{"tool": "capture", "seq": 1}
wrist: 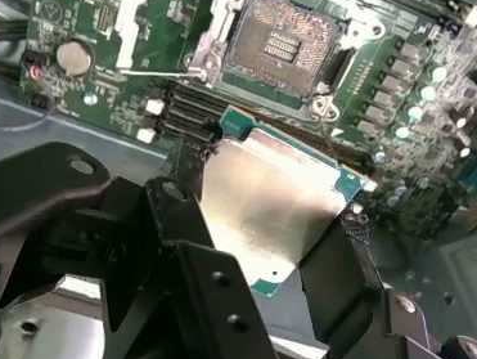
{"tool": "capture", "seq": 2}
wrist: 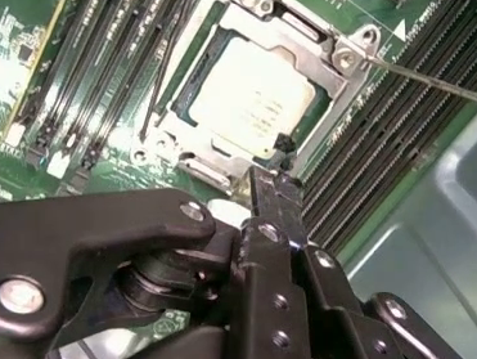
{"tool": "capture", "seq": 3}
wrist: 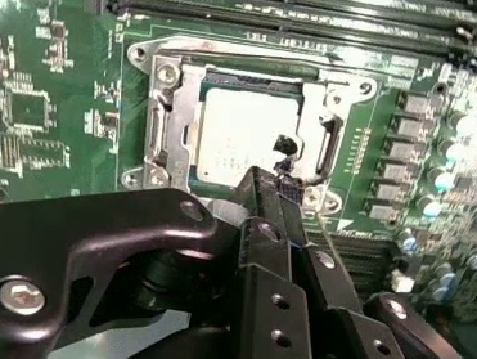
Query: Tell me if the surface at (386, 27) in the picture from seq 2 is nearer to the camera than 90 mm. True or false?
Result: False
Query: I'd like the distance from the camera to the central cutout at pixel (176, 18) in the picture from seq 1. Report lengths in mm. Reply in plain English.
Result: The camera sees the central cutout at pixel (176, 18) in the picture from seq 1 at a depth of 302 mm.
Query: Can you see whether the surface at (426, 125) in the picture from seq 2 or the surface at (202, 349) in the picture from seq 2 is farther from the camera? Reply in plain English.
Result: Between the surface at (202, 349) in the picture from seq 2 and the surface at (426, 125) in the picture from seq 2, the one that lies farther from the camera is the surface at (426, 125) in the picture from seq 2.
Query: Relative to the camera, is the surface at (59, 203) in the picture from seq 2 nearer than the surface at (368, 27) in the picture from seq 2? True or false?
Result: True
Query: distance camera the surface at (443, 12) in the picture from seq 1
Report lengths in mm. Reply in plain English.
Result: From the look of it, the surface at (443, 12) in the picture from seq 1 is 294 mm from the camera.
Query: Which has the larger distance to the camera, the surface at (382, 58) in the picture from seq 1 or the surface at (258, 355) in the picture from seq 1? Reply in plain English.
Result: Between the surface at (382, 58) in the picture from seq 1 and the surface at (258, 355) in the picture from seq 1, the object deeper in the scene is the surface at (382, 58) in the picture from seq 1.
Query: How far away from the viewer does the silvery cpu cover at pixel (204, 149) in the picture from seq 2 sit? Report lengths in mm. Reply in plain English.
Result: From the lens, the silvery cpu cover at pixel (204, 149) in the picture from seq 2 is about 223 mm away.
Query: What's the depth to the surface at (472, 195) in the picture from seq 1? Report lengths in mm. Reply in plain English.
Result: In camera coordinates, the surface at (472, 195) in the picture from seq 1 has a depth of 347 mm.
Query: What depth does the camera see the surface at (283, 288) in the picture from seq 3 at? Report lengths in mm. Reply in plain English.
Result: The surface at (283, 288) in the picture from seq 3 is at a depth of 97 mm.
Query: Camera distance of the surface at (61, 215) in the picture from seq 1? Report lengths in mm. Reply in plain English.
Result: The picture puts the surface at (61, 215) in the picture from seq 1 at a depth of 98 mm.
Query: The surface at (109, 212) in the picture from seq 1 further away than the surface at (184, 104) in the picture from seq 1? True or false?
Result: False
